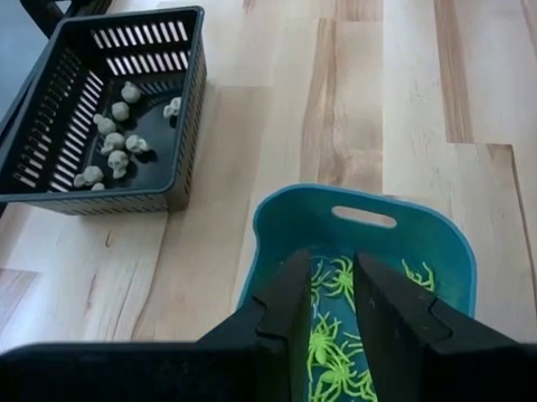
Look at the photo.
lateral delta fingertips to the lime-green spider at (339, 285)
In mm, please. Number only. Count right as positive.
+12

lateral delta fingertips to the black slotted bin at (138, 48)
In mm, please. Number only. Count right as positive.
-139

how much further forward from the fingertips to the lime green spider at (324, 351)
In mm, please. Number only.
56

From the wrist camera's point of view, how high or low is the lime-green spider at (339, 285) relative to the gripper's aim, in mm? Number only. Use signs: + is down.
+59

What's the remaining forward stroke to the black slotted bin, in mm? Number only.
213

how much further does the gripper need to advance to be level with the lime-green spider at (339, 285)
In mm, please. Number only.
83

